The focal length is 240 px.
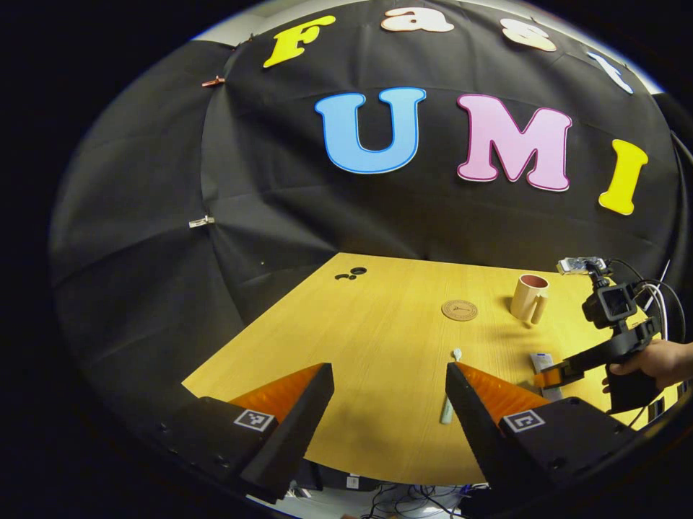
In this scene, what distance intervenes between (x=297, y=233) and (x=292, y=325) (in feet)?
1.423

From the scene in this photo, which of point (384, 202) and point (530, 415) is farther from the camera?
point (384, 202)

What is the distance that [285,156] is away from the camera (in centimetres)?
70.4

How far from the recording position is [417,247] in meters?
0.751

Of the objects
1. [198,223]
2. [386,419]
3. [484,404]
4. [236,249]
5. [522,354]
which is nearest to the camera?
[484,404]

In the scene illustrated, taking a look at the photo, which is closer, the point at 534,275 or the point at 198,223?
the point at 534,275

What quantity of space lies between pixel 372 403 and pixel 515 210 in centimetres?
68.5

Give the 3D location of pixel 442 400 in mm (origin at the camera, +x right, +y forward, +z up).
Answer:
(134, 270, -248)

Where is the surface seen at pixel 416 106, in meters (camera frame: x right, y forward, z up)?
(0.168, 0.496, 0.497)

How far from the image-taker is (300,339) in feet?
1.478

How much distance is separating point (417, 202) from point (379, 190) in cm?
12.6

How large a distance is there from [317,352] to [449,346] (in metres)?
0.256

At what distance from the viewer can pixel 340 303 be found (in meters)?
0.580

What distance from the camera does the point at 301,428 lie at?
8.2 centimetres

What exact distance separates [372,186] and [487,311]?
526mm

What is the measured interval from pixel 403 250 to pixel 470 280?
0.840 feet

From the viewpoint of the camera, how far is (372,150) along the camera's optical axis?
0.606 meters

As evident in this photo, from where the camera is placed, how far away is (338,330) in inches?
18.61

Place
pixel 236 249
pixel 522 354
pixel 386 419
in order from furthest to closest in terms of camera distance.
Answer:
pixel 236 249
pixel 522 354
pixel 386 419

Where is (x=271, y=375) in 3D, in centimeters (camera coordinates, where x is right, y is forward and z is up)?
(-14.5, 35.3, -23.0)

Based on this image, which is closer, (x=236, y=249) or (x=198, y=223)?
(x=198, y=223)

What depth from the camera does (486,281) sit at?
60.8 centimetres

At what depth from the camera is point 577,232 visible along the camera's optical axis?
1.522 feet
